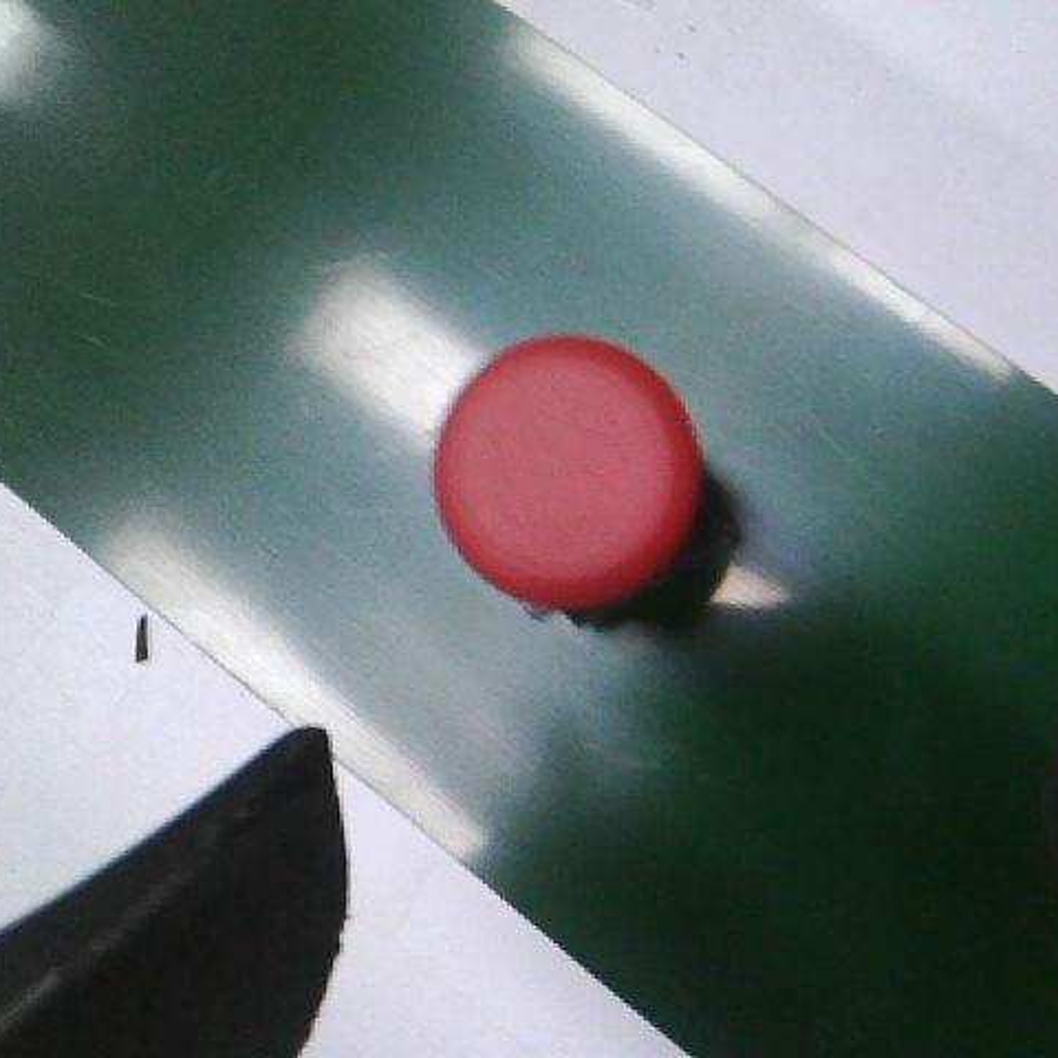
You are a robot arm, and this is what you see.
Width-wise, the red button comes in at 1.4 in.
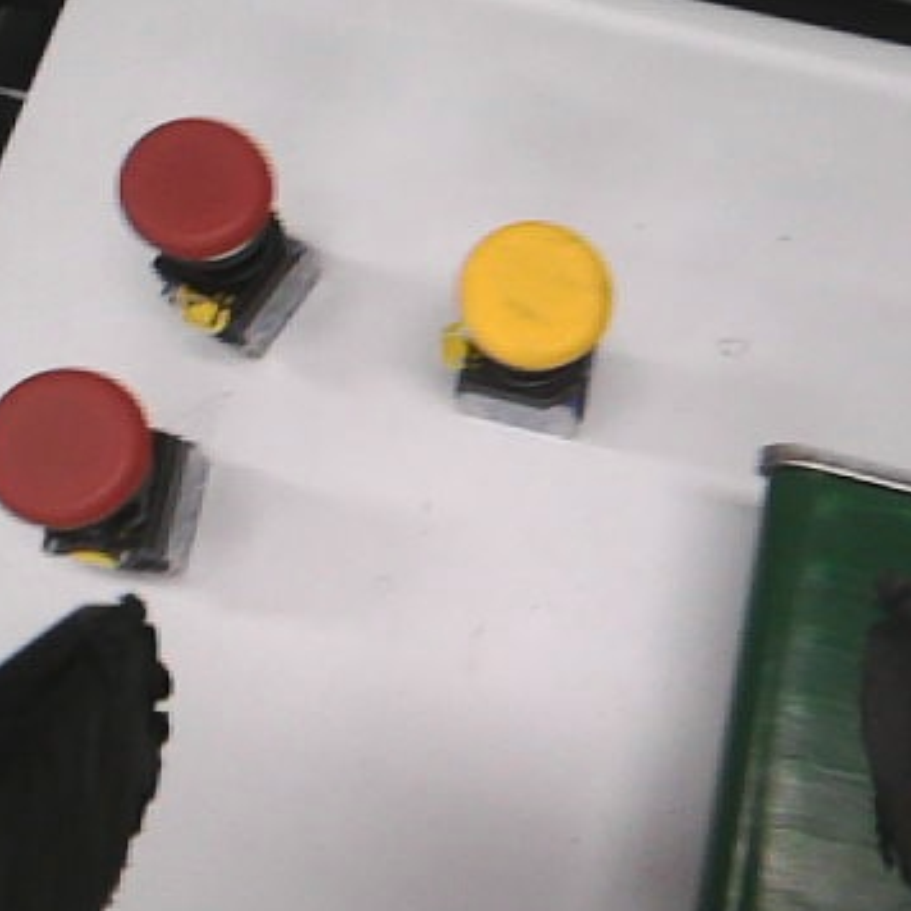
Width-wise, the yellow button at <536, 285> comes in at 1.4 in.
